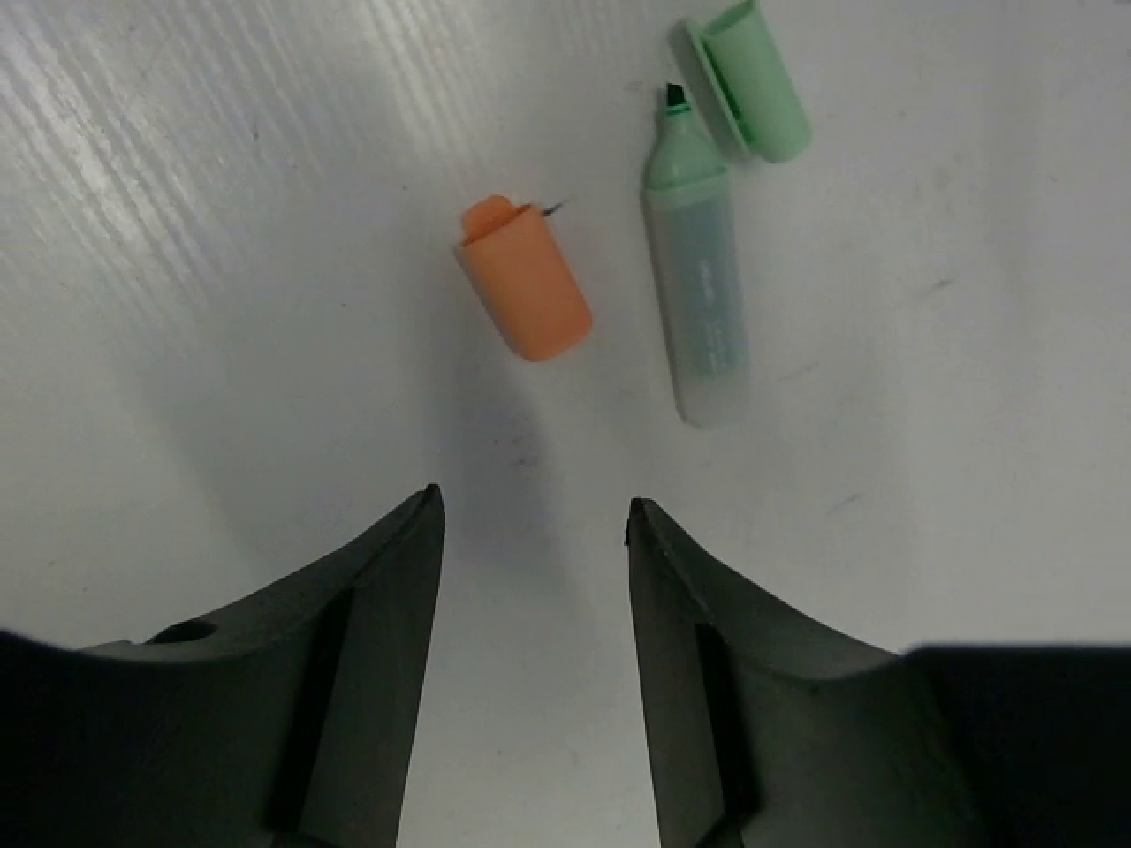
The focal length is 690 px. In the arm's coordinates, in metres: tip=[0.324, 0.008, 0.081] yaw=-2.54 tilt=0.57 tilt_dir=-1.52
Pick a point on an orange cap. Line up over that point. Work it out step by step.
Orange cap: at (516, 264)
Going straight down, the gripper lands at: (470, 397)
Gap right in the picture ≈ 0.011 m
Gap up in the picture ≈ 0.044 m
Picture right, in the arm's axes = (cos(yaw), sin(yaw)) = (cos(-2.54), sin(-2.54)) = (-0.824, -0.566)
Picture up, in the arm's axes = (-sin(yaw), cos(yaw)) = (0.566, -0.824)
Move = gap right × picture right + gap up × picture up = 0.011 × (-0.824, -0.566) + 0.044 × (0.566, -0.824) = (0.016, -0.042) m
New position = tip + move = (0.324, 0.008) + (0.016, -0.042) = (0.340, -0.034) m
Distance to move = √(0.016² + (-0.042)²) = 0.045 m
Lined up to begin with (within 0.02 m)? 0.045 ≥ 0.02, so no
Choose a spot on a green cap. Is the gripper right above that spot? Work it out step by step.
Green cap: at (736, 48)
Going straight down, the gripper lands at: (470, 397)
Gap right in the picture ≈ 0.067 m
Gap up in the picture ≈ 0.096 m
Picture right, in the arm's axes = (cos(yaw), sin(yaw)) = (cos(-2.54), sin(-2.54)) = (-0.824, -0.566)
Picture up, in the arm's axes = (-sin(yaw), cos(yaw)) = (0.566, -0.824)
Move = gap right × picture right + gap up × picture up = 0.067 × (-0.824, -0.566) + 0.096 × (0.566, -0.824) = (-0.001, -0.117) m
New position = tip + move = (0.324, 0.008) + (-0.001, -0.117) = (0.323, -0.109) m
Distance to move = √((-0.001)² + (-0.117)²) = 0.117 m
Lined up (within 0.02 m)? 0.117 ≥ 0.02, so no
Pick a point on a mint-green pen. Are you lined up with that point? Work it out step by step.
Mint-green pen: at (684, 175)
Going straight down, the gripper lands at: (470, 397)
Gap right in the picture ≈ 0.059 m
Gap up in the picture ≈ 0.065 m
Picture right, in the arm's axes = (cos(yaw), sin(yaw)) = (cos(-2.54), sin(-2.54)) = (-0.824, -0.566)
Picture up, in the arm's axes = (-sin(yaw), cos(yaw)) = (0.566, -0.824)
Move = gap right × picture right + gap up × picture up = 0.059 × (-0.824, -0.566) + 0.065 × (0.566, -0.824) = (-0.012, -0.087) m
New position = tip + move = (0.324, 0.008) + (-0.012, -0.087) = (0.312, -0.079) m
Distance to move = √((-0.012)² + (-0.087)²) = 0.088 m
Lined up (within 0.02 m)? 0.088 ≥ 0.02, so no
